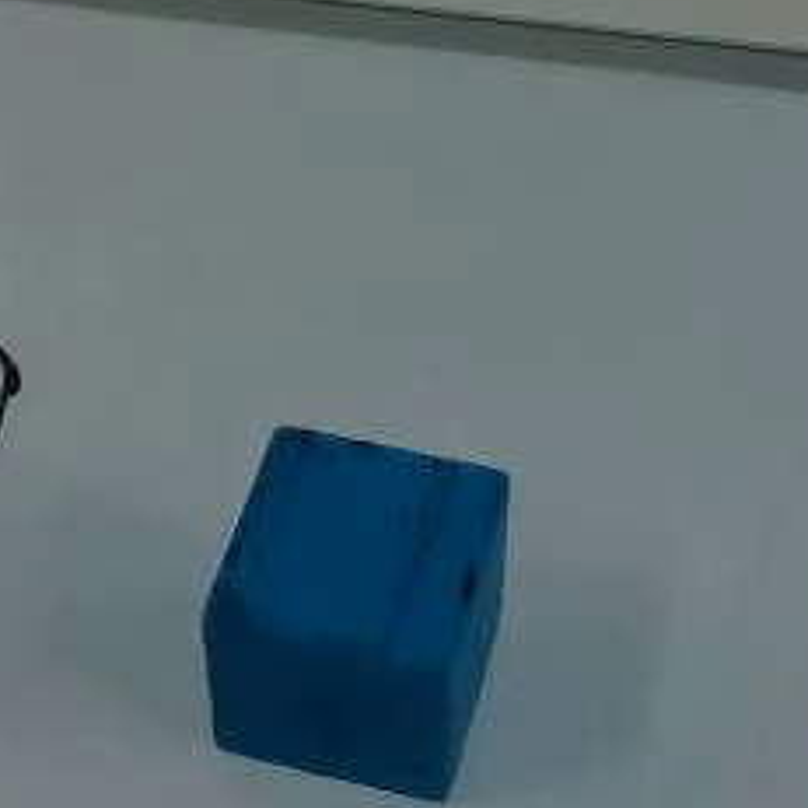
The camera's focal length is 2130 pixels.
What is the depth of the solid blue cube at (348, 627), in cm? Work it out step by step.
True span: about 6.6 cm
Opposite edges: (313, 770), (394, 448)
Span in the image = sqrt((394 - 313)^2 + (770 - 448)^2) = 332 px
Distance = focal length * true span / span in the image = 2130 * 6.6 / 332 = 42.3 cm
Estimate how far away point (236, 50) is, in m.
0.572
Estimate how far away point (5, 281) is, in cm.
51.8
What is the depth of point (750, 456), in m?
0.480
